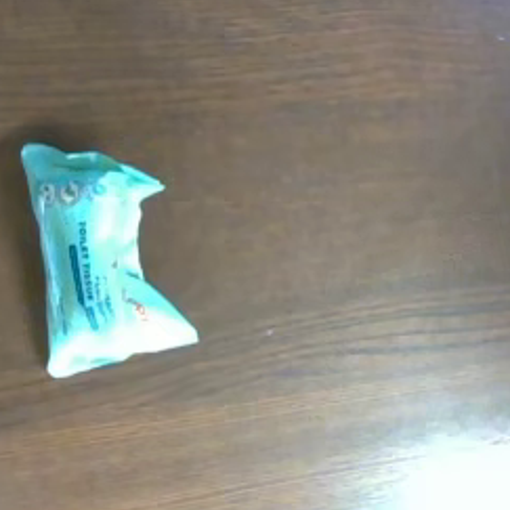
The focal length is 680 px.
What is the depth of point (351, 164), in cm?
42.6
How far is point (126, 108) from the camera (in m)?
0.396
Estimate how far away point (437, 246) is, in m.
0.439
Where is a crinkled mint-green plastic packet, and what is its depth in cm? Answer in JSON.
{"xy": [114, 320], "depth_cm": 35.5}
